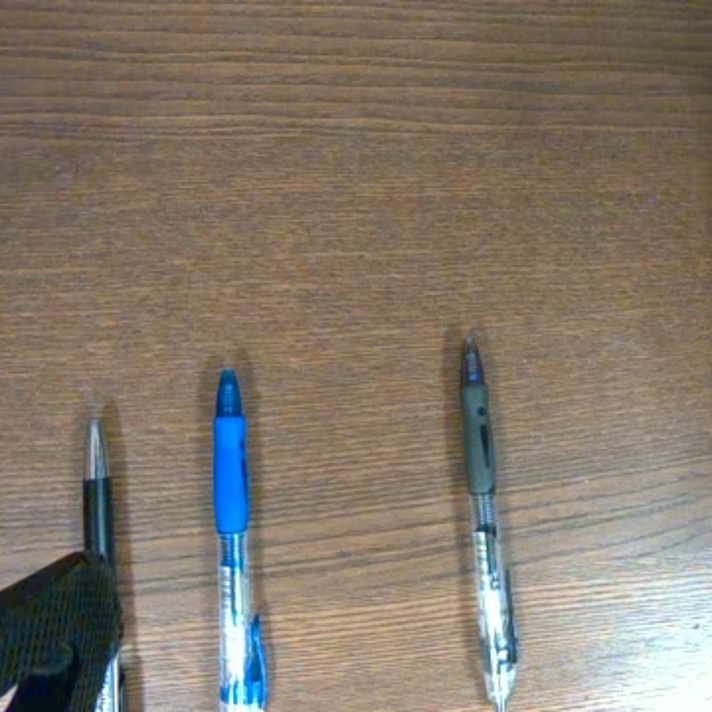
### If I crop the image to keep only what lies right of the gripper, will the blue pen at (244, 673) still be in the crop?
no

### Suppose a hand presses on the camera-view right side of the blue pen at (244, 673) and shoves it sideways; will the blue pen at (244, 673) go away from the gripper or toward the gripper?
away from the gripper

